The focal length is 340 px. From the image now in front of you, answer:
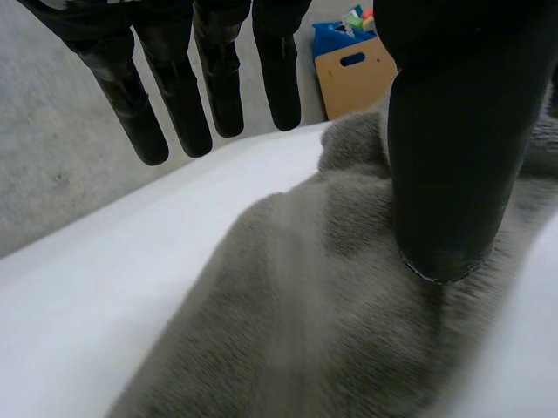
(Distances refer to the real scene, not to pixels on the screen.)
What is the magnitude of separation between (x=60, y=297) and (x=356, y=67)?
1.162 meters

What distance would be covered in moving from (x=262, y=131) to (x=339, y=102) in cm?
40.9

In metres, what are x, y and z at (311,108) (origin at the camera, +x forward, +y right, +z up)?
(1.272, 0.118, 0.386)

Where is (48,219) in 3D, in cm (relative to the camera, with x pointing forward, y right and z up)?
(54.9, -37.4, -1.2)

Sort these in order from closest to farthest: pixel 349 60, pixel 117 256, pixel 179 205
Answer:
pixel 117 256
pixel 179 205
pixel 349 60

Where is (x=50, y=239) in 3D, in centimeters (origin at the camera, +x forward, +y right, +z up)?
(52.1, -35.3, -4.2)

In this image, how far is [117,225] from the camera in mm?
492

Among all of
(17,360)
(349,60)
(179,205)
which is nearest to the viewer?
(17,360)

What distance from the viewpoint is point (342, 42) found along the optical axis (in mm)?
1256

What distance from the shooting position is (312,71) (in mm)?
1283

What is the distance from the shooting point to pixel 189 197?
0.536 meters

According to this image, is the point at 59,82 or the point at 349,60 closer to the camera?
the point at 59,82

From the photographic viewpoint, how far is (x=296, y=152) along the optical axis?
2.056ft

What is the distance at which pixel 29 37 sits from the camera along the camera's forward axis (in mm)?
534

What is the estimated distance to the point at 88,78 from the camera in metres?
0.608

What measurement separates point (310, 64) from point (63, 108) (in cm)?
92.7

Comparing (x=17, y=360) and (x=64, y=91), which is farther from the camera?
(x=64, y=91)

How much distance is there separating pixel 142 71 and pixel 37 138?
255 millimetres

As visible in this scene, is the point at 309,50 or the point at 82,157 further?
the point at 309,50

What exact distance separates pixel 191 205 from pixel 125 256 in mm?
129

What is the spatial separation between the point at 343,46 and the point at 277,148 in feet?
2.538

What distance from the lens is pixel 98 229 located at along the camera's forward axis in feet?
1.645

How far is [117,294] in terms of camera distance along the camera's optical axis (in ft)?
1.014
